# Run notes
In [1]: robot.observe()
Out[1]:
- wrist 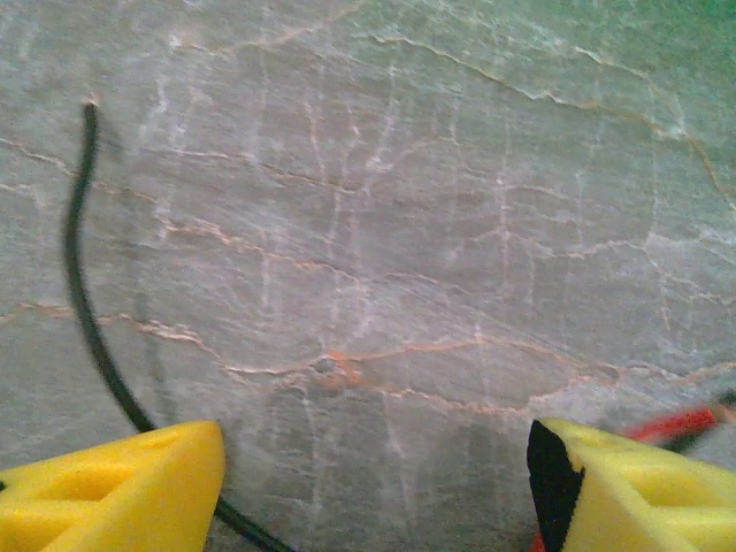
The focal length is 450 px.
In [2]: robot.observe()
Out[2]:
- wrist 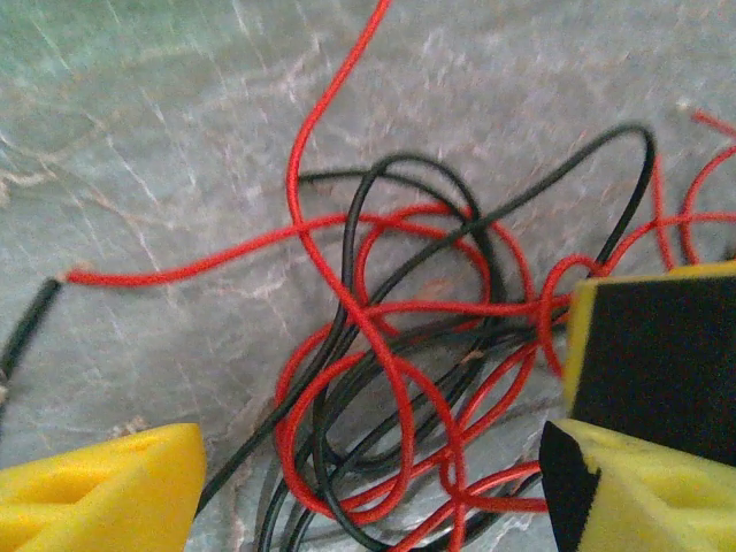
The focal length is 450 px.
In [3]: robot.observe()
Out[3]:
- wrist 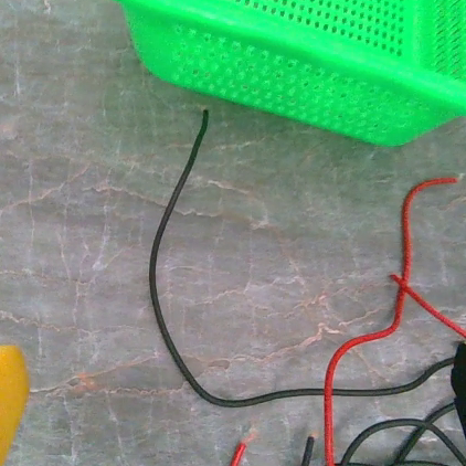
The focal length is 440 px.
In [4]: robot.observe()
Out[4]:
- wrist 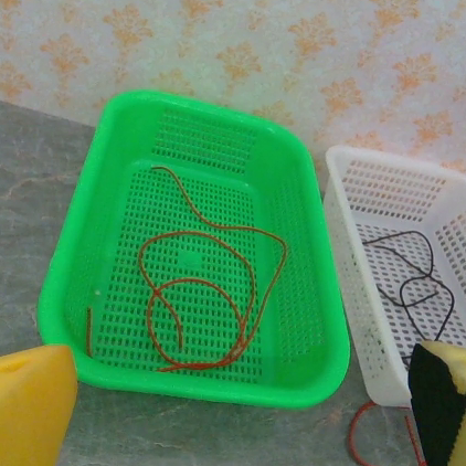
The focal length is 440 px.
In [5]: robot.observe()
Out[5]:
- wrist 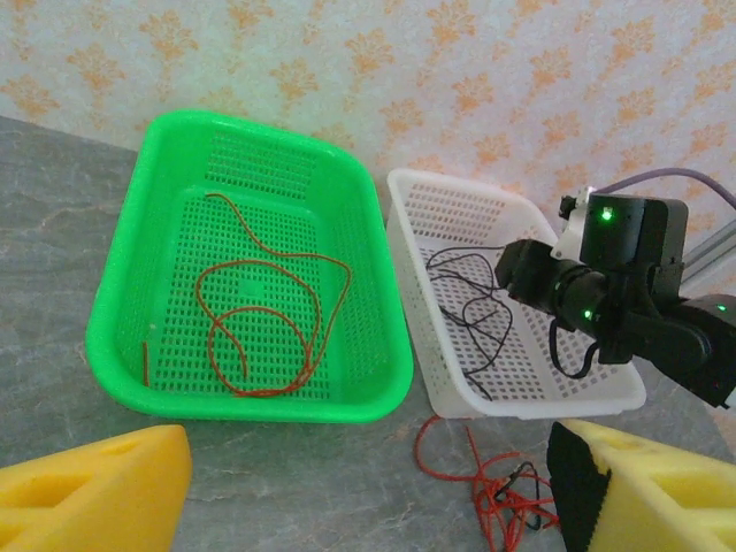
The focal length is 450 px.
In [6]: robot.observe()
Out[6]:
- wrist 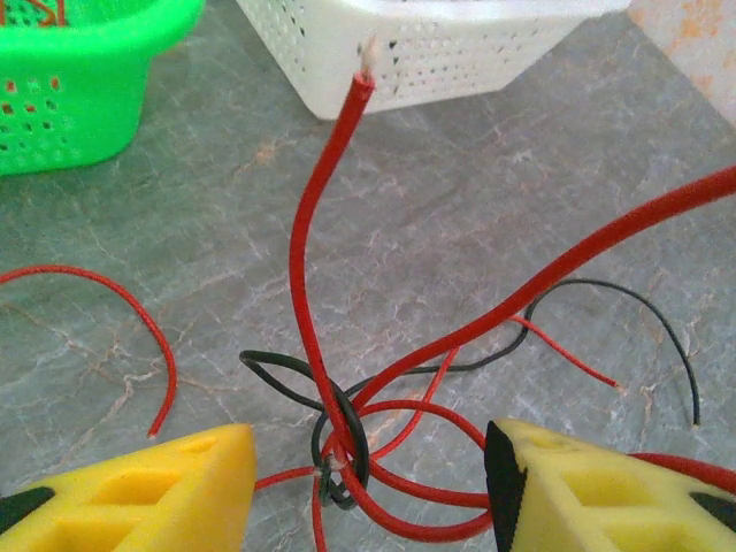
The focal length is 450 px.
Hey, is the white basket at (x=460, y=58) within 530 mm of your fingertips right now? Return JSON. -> {"estimate": true}
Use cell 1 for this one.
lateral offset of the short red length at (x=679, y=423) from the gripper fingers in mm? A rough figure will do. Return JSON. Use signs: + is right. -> {"right_mm": 78}
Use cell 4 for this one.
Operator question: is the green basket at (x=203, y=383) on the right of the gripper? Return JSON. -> {"estimate": false}
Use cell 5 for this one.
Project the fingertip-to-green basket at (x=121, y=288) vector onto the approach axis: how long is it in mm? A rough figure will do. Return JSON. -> {"estimate_mm": 243}
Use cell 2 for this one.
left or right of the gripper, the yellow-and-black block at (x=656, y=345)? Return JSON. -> {"estimate": "right"}
